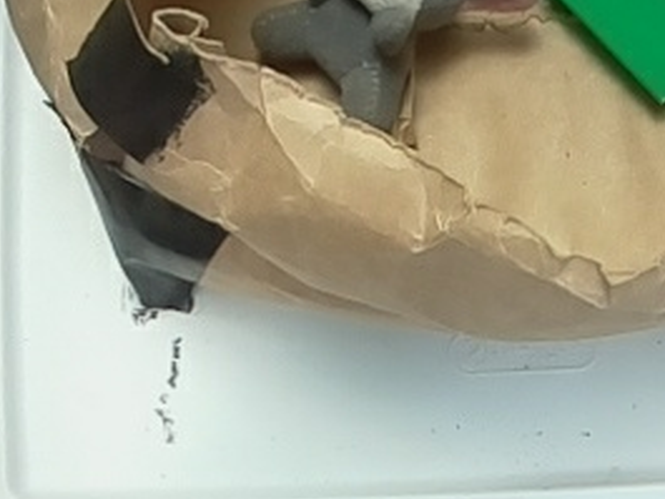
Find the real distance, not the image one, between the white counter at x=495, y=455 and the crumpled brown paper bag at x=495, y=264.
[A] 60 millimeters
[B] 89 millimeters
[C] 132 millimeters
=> C
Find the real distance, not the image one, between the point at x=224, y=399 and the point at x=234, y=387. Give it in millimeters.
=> 5 millimeters
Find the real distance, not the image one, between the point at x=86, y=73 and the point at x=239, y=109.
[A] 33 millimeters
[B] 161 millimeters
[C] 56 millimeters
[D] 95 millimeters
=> A
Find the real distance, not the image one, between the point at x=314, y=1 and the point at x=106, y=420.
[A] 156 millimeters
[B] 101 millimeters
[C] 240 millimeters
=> A
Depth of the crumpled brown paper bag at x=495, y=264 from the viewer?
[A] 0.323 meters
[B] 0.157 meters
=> B
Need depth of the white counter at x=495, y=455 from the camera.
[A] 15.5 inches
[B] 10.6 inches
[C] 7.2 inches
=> B
